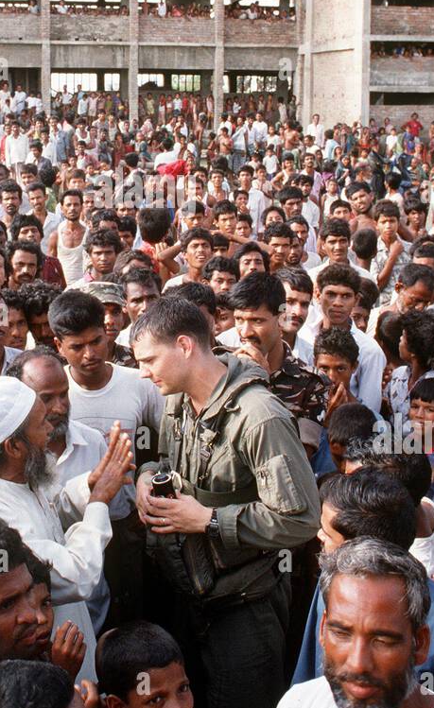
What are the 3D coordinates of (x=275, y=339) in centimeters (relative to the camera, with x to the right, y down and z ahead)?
(28, -7, 418)

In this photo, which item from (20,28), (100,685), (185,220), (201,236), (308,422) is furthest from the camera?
(20,28)

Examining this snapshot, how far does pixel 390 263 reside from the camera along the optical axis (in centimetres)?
761

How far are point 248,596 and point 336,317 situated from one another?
2611mm

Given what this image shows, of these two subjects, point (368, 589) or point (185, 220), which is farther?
point (185, 220)

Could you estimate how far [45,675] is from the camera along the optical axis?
1.83 meters

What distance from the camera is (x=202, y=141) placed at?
22005mm

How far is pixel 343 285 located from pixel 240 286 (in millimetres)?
1263

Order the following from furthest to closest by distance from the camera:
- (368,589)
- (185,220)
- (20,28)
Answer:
(20,28) → (185,220) → (368,589)

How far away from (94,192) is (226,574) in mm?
7180

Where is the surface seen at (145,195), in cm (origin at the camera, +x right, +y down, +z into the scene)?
(-116, -257, 1352)

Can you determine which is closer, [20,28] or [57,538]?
[57,538]

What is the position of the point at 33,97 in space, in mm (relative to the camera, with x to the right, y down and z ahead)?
(-5841, -8154, 25992)

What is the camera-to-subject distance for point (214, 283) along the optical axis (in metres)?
5.93

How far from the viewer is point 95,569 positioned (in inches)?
105

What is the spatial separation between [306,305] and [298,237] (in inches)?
95.8

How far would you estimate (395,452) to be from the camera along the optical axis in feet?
10.5

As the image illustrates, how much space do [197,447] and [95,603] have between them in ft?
2.58

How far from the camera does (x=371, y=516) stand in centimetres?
266

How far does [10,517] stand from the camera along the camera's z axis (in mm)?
2700

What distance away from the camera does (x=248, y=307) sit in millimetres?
4078

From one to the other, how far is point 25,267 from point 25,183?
14.8 feet

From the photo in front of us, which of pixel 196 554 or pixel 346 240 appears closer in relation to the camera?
pixel 196 554
